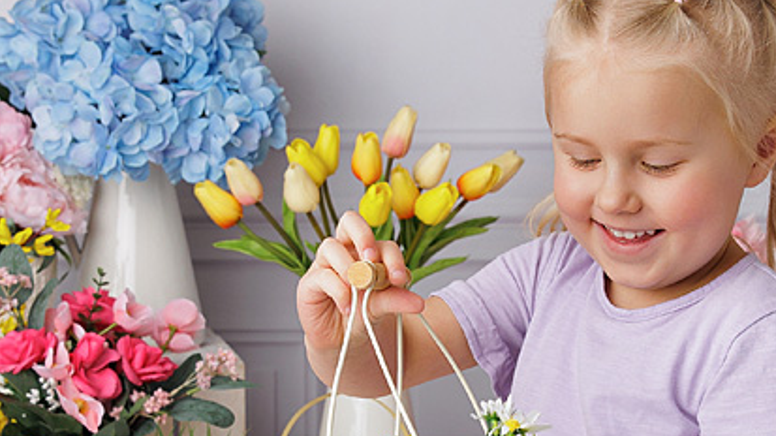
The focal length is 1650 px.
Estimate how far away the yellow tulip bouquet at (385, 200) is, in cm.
198.2
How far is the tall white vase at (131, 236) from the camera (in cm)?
237.3
